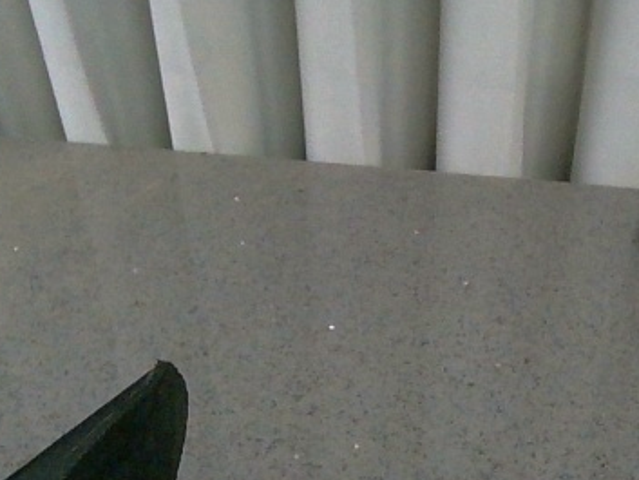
> what depth is the surface at <116, 42> at
No need to be exact.
28 inches
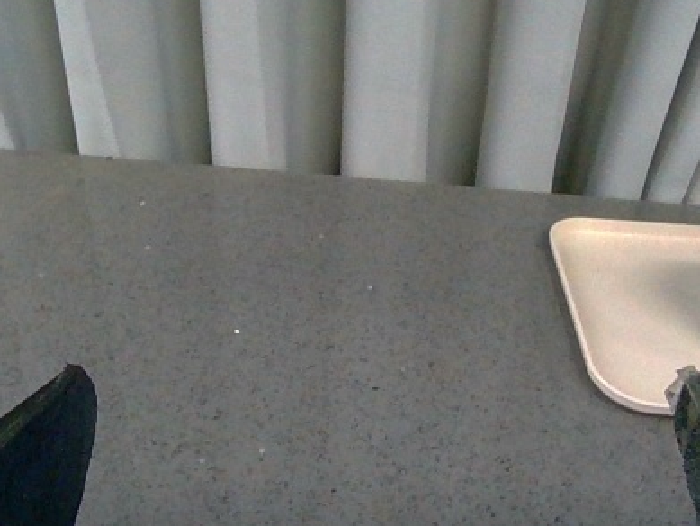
> what depth is the surface at <364, 308> at
No need to be exact.
20 inches
